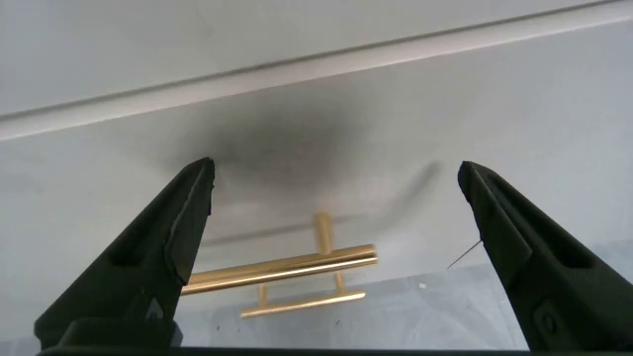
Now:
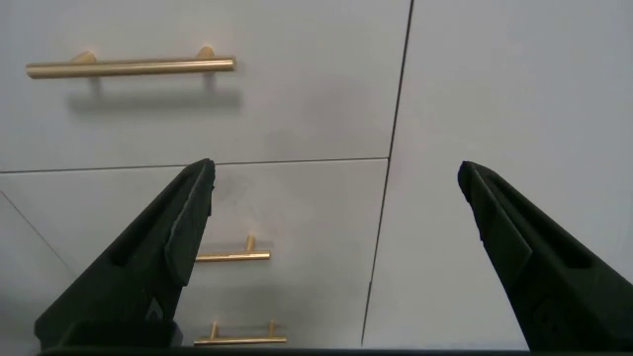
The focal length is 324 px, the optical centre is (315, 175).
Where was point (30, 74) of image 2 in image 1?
out of view
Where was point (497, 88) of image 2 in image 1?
out of view
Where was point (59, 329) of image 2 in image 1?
on the gripper
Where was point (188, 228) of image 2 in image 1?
on the gripper
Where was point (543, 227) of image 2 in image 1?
on the gripper
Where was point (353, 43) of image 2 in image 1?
out of view
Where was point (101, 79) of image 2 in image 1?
out of view
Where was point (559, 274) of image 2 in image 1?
on the gripper
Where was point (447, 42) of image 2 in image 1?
out of view
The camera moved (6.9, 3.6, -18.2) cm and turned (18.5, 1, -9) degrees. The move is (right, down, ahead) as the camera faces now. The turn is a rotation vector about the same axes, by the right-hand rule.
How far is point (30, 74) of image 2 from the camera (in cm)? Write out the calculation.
Same point in image 1: out of view, so can't triangulate
Estimated depth ≈ 23.5 cm
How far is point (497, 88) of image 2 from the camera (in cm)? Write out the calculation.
Same point in image 1: out of view, so can't triangulate
Estimated depth ≈ 30.9 cm
